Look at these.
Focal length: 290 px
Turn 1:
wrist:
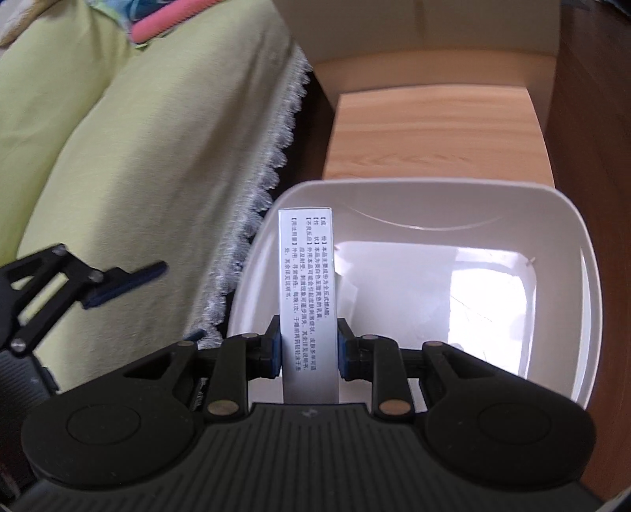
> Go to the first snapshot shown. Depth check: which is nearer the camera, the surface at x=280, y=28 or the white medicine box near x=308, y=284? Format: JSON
{"answer": "white medicine box near x=308, y=284"}
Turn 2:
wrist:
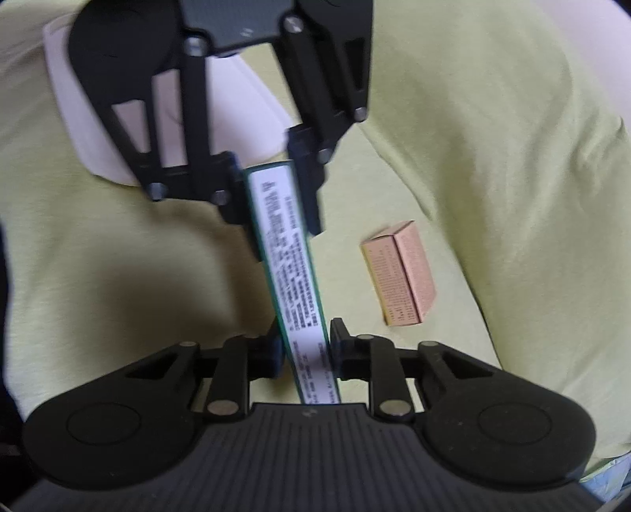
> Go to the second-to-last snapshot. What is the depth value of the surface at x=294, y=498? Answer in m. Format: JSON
{"answer_m": 0.032}
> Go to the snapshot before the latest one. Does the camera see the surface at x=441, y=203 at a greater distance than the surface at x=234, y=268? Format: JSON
{"answer": false}
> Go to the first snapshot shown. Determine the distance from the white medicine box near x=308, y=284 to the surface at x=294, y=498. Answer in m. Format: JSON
{"answer_m": 0.089}
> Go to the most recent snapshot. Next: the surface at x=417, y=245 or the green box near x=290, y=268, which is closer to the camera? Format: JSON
{"answer": "green box near x=290, y=268"}
